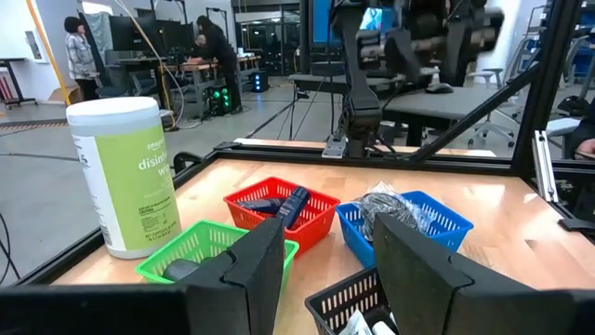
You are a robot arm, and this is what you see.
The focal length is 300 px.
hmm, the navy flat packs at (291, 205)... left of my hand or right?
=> left
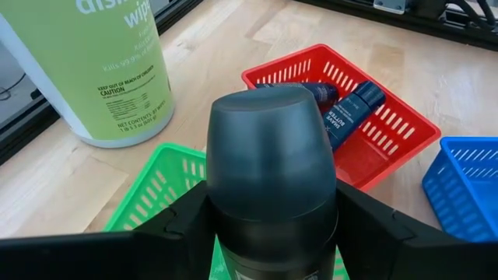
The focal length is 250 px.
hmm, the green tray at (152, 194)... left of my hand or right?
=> left
